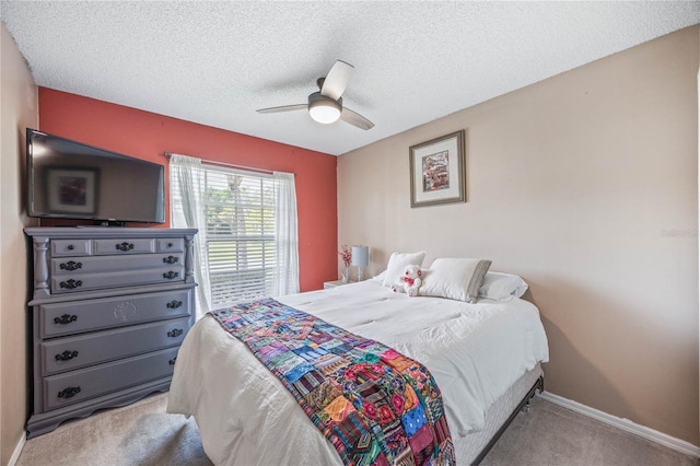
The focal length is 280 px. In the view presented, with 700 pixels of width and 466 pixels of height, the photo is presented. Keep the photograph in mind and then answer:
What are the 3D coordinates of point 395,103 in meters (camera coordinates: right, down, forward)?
(0.44, -1.24, 2.73)

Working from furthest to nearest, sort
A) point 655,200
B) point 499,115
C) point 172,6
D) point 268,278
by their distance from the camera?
1. point 268,278
2. point 499,115
3. point 655,200
4. point 172,6

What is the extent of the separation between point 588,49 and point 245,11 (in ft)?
7.52

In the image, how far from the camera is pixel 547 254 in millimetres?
2338

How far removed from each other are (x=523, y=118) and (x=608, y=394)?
2221 mm

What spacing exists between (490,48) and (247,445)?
2.62 metres

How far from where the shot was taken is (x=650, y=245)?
1.89m

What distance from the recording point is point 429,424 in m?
1.09

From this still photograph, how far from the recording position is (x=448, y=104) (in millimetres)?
2768

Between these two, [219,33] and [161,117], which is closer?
[219,33]

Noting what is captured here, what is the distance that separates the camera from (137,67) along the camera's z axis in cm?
212

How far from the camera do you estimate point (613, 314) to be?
2.03 m

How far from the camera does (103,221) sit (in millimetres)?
2438

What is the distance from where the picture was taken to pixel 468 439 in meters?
1.41

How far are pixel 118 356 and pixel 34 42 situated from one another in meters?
2.24

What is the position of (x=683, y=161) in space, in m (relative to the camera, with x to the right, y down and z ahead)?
(2.09, -0.45, 1.78)

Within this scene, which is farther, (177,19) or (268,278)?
(268,278)

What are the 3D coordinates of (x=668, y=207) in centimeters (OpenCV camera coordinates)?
(205, -17, 183)

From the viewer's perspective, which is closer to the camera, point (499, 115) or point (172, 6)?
point (172, 6)

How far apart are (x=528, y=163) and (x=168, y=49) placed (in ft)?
9.46

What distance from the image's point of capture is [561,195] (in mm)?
2266

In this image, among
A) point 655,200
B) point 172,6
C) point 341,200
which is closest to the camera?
point 172,6

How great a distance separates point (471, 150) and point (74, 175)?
341cm
